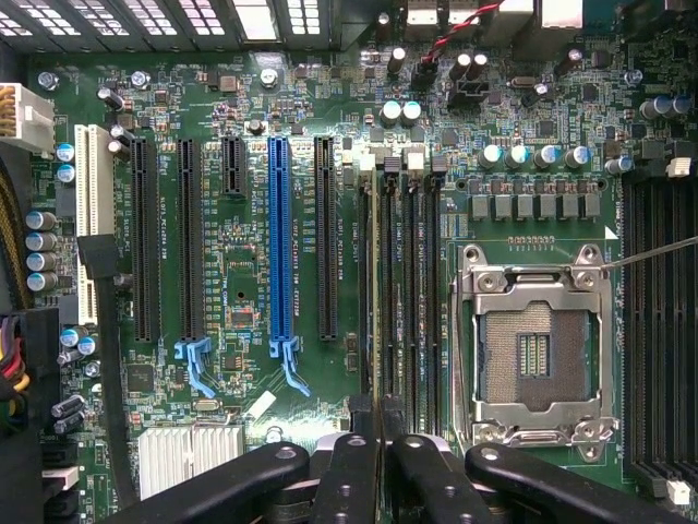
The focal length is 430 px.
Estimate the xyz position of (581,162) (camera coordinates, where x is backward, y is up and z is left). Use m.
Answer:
(-0.194, 0.048, -0.106)

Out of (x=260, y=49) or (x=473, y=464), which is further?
(x=260, y=49)

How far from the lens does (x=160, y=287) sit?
19.8 cm

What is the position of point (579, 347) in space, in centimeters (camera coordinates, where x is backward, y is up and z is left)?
(-20.0, -3.8, -10.9)

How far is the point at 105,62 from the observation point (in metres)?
0.20

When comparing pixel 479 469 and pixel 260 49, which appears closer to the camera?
pixel 479 469

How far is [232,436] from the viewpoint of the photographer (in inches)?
7.54

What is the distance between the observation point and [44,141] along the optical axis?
18.8 cm

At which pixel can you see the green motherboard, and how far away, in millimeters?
(247,286), 199 millimeters

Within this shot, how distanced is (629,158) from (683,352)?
9.5 centimetres

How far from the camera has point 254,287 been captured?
0.653 ft

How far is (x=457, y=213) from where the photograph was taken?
200mm

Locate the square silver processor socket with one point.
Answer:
(536, 356)

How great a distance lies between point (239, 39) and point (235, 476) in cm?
17.8

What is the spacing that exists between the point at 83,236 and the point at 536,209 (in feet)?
0.65

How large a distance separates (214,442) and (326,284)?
0.09m

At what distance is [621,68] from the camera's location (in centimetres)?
20.2

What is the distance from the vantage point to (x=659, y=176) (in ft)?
0.60
